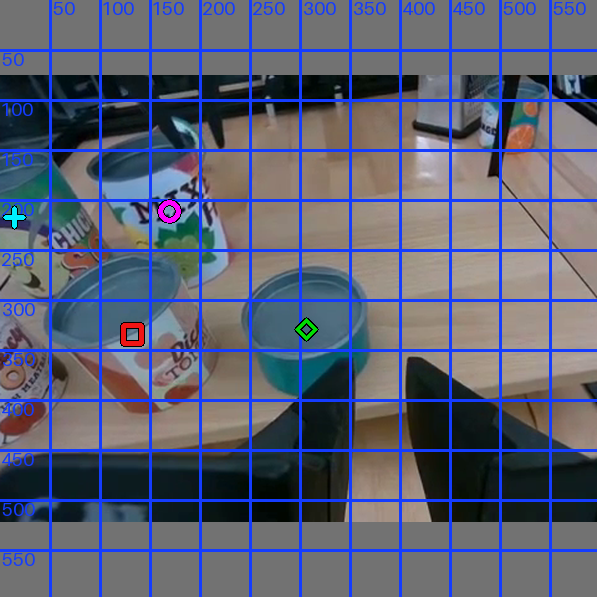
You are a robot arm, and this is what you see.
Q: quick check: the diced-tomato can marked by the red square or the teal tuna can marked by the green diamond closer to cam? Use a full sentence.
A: Of the teal tuna can marked by the green diamond and the diced-tomato can marked by the red square, the one nearer the lens is the diced-tomato can.
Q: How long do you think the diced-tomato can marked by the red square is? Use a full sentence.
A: At its longest, the diced-tomato can marked by the red square measures roughly 83 millimetres.
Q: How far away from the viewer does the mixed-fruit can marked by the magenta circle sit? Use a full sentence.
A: The mixed-fruit can marked by the magenta circle lies at roughly 240 millimetres from the camera.
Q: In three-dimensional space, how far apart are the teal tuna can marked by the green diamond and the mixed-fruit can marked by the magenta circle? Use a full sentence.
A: The estimated distance from the mixed-fruit can marked by the magenta circle to the teal tuna can marked by the green diamond is 115 millimetres.
